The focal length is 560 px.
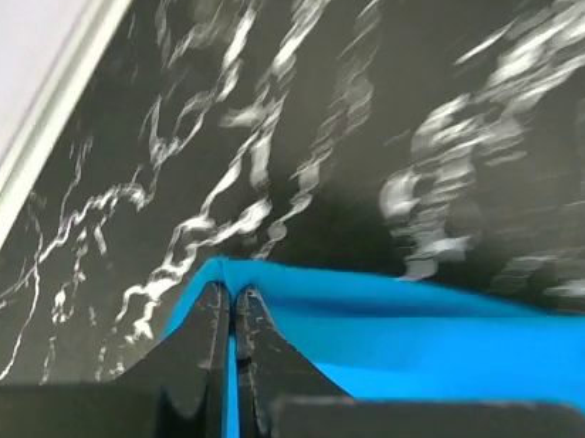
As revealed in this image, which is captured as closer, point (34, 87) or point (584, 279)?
point (584, 279)

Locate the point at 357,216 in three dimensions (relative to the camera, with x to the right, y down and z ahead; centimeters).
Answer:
(3.8, -0.2, 33.4)

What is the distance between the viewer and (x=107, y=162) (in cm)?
34.8

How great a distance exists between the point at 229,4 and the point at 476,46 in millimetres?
158

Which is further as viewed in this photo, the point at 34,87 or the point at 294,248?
the point at 34,87

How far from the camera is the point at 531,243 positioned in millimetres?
326

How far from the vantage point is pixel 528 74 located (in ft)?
1.131

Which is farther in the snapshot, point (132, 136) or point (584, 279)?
point (132, 136)

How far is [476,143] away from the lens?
1.111ft

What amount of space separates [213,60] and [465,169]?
170mm

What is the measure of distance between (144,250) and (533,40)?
0.269 metres

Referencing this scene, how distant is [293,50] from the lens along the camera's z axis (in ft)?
1.167

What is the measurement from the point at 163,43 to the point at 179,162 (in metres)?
0.083

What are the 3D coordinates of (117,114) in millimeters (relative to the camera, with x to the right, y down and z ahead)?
(-114, -69, 354)

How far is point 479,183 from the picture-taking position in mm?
334

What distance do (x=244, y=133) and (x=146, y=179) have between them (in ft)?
0.224

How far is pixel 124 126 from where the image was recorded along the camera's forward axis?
352mm

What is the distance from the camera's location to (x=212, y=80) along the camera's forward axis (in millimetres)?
355

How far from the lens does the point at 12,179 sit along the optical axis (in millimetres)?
352

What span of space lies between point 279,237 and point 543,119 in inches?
6.69

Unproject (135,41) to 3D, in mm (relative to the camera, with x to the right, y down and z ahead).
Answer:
(-105, -118, 363)
